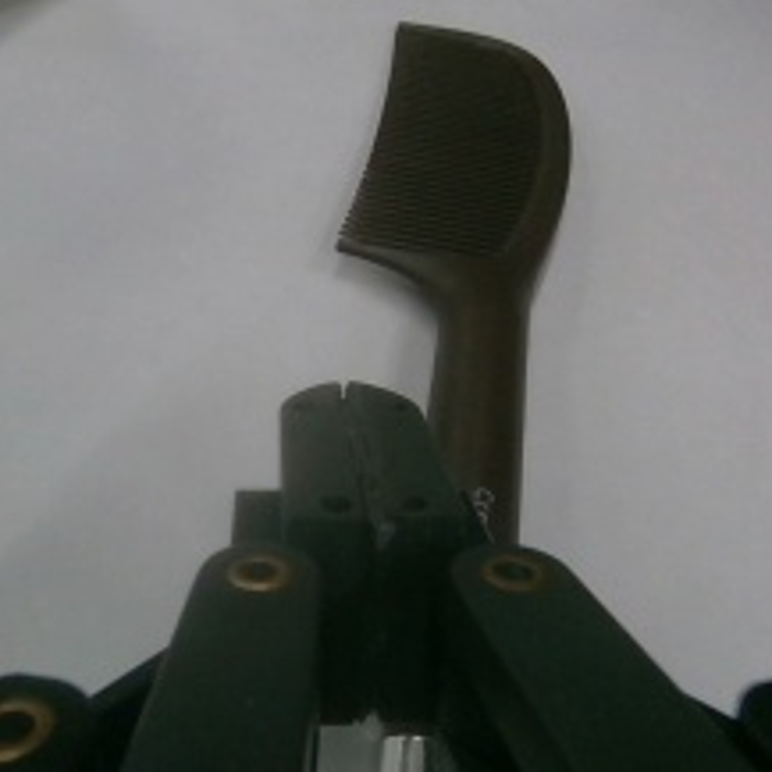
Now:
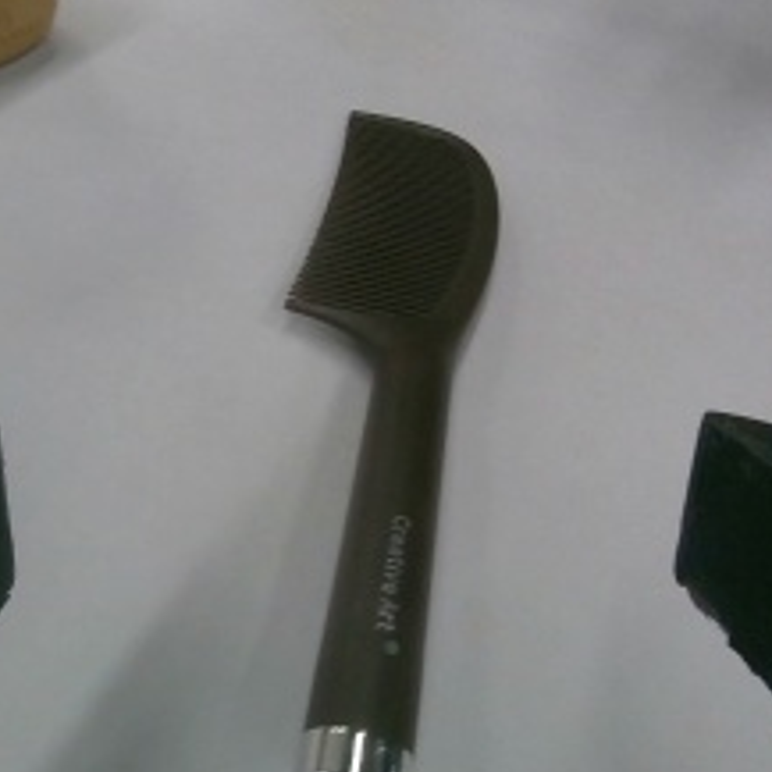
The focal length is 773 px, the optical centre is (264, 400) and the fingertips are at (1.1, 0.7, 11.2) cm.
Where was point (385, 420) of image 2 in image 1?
[455, 373]
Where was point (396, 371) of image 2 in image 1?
[465, 318]
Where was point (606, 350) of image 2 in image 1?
[694, 285]
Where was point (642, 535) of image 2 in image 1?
[741, 500]
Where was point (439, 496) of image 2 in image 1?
[520, 462]
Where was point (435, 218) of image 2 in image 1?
[499, 143]
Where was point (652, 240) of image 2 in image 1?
[741, 157]
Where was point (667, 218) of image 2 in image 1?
[756, 131]
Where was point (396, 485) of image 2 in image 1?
[474, 450]
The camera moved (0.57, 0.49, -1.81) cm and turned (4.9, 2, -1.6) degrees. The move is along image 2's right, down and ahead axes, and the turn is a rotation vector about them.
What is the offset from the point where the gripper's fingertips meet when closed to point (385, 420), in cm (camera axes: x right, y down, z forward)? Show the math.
Match in image 1: (455, 373)
Lens distortion: small
Without the rotation = (455, 373) rotated by (-4.9, -2, 1.6) degrees = (427, 444)
Disparity in x = 427 - 385 = 42 px
Pixels from centre = 427 - 264 = 163 px
Depth = (focal length · move right - pixels from centre · move ahead) / disparity = (773 · 0.57 - 163 · (-1.81)) / 42 = (440.61 - (-295.03)) / 42 = 735.64 / 42 = 17.5 cm
Right of the camera = (x - centre x) · depth / focal length = (385 - 264) · 17.5 / 773 = 2.7 cm
Down from the camera = (y - centre y) · depth / focal length = (420 - 400) · 17.5 / 773 = 0.5 cm
Offset = (right, down, depth) - fingertips = (2.7, 0.5, 17.5) - (1.1, 0.7, 11.2) = (1.6, -0.2, 6.3) cm
Would the fingertips close on that exact spot? no
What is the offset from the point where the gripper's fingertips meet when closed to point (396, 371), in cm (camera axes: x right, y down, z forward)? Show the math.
Match in image 1: (465, 318)
Lens distortion: small
Without the rotation = (465, 318) rotated by (-4.9, -2, 1.6) degrees = (437, 390)
Disparity in x = 437 - 396 = 41 px
Pixels from centre = 437 - 264 = 173 px
Depth = (focal length · move right - pixels from centre · move ahead) / disparity = (773 · 0.57 - 173 · (-1.81)) / 41 = (440.61 - (-313.13)) / 41 = 753.74 / 41 = 18.4 cm
Right of the camera = (x - centre x) · depth / focal length = (396 - 264) · 18.4 / 773 = 3.1 cm
Down from the camera = (y - centre y) · depth / focal length = (371 - 400) · 18.4 / 773 = -0.7 cm
Offset = (right, down, depth) - fingertips = (3.1, -0.7, 18.4) - (1.1, 0.7, 11.2) = (2.0, -1.4, 7.2) cm
Would the fingertips close on that exact spot? no
